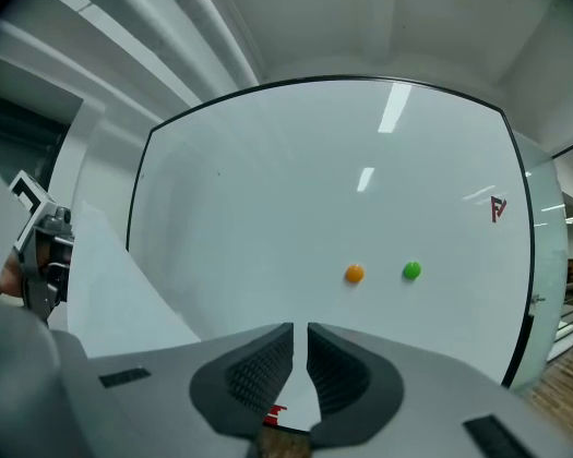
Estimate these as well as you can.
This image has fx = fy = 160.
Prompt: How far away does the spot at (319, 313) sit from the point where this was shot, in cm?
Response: 27.0 cm

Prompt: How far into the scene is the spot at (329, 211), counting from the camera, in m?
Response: 0.289 m

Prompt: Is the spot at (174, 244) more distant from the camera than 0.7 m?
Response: no

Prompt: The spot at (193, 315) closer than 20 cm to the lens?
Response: no

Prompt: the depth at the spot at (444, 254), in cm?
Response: 22.0 cm

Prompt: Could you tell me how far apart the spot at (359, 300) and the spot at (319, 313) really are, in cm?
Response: 7.6 cm

